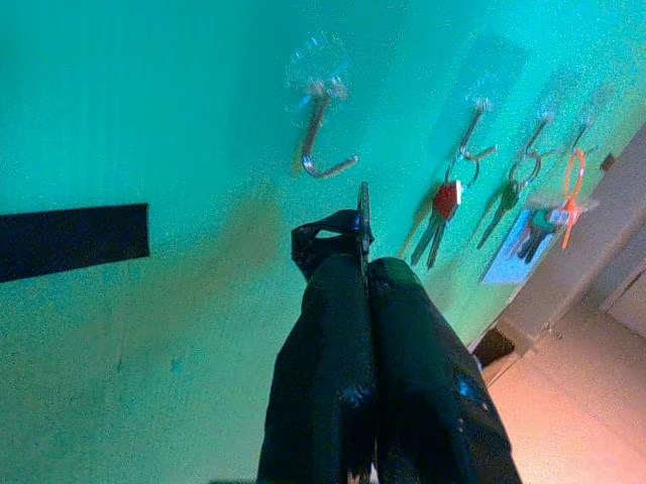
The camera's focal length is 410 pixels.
1. Is the gap between the camera and the surface at <394, 355> smaller than 4 cm? (Y/N)
N
2. The surface at <332, 144> and the keys at <356, 224>: distance, in centimetres? Round it. Leave out the unit.
3
3. Can you tell how far the keys at <356, 224> is from the camera, in centimetres? Round it. Leave out the unit.
11
4. Distance of the empty hook at <313, 124> from the lens, in centimetres? Round it. Leave out the unit.
12
5. I want to know how far the surface at <237, 273> is from the camera. In centimetres, please. Round it. Leave out the unit.
14
6. At what distance from the camera does the surface at <332, 144> appear, in centimetres? Round it. Leave out the unit.
13
7. How far away from the viewer does the surface at <228, 189> sit, in centimetres? Round it. Leave out the unit.
11
